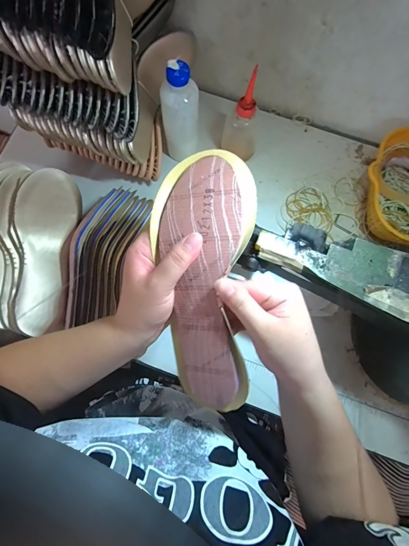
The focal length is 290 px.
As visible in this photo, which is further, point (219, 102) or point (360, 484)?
point (219, 102)

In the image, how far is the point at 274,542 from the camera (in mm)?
214

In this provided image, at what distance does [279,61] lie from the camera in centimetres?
47.5

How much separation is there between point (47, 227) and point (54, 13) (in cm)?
30.2

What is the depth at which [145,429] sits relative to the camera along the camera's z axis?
0.960 ft

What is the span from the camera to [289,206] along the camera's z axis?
0.528 m

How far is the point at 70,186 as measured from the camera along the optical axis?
47.4cm

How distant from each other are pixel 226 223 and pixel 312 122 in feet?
1.424

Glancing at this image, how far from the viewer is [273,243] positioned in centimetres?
32.8

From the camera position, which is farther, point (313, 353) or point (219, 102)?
point (219, 102)

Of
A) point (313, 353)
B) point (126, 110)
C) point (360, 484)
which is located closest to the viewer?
point (313, 353)

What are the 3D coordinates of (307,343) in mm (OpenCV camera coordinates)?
(89, 61, 251)

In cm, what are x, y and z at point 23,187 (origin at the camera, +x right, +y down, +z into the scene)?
(-27.0, -12.7, 43.4)

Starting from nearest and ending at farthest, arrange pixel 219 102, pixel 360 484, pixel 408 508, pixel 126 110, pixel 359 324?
pixel 360 484
pixel 126 110
pixel 359 324
pixel 219 102
pixel 408 508

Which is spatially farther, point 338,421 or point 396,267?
point 396,267

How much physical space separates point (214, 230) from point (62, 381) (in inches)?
9.04

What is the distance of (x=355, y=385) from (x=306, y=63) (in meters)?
0.523

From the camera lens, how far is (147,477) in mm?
252

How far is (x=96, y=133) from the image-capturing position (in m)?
0.412

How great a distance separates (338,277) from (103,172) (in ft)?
1.486

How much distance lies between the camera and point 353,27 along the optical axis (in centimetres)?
40.0

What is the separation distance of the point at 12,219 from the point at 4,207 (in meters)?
0.020

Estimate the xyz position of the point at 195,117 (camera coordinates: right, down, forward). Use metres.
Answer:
(-0.014, -0.237, 0.445)
